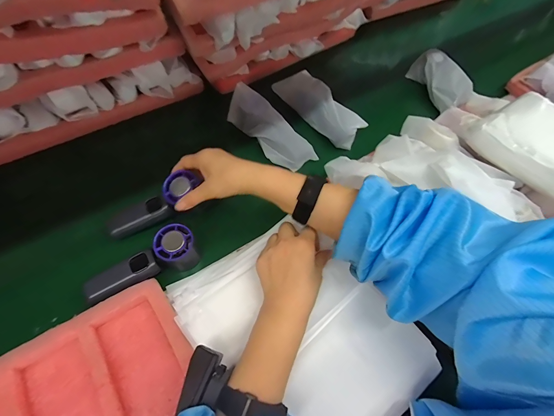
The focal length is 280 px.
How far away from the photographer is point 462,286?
25.0 centimetres

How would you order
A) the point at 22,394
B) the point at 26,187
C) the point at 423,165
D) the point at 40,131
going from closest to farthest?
the point at 22,394 → the point at 423,165 → the point at 40,131 → the point at 26,187

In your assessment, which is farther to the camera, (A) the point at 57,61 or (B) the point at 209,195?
(A) the point at 57,61

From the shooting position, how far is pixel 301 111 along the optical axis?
23.00 inches

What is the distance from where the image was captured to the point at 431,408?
10.92 inches

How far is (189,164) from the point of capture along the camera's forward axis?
397 mm

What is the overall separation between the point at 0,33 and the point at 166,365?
1.577 ft

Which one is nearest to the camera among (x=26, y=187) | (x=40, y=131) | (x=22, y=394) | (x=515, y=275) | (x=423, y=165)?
(x=515, y=275)

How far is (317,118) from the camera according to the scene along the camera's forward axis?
21.95 inches

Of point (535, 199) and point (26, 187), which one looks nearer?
point (535, 199)

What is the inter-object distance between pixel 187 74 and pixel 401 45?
73.4 cm

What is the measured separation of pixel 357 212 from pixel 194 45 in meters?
0.43

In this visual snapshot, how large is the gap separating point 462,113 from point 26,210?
0.89 metres

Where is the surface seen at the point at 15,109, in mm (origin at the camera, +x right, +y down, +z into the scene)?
(-451, -170, 488)

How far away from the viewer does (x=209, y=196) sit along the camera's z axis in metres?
0.38

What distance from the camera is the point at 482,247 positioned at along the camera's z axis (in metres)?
0.26

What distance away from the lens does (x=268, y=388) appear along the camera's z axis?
27.1cm

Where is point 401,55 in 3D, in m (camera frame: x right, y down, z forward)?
(0.420, -0.514, 0.953)

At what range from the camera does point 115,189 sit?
2.208 feet

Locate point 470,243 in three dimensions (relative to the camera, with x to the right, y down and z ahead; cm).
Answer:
(18.8, 3.5, 27.4)

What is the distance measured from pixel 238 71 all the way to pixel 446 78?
17.66 inches

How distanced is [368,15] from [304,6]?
0.33m

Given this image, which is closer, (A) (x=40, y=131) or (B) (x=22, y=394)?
(B) (x=22, y=394)
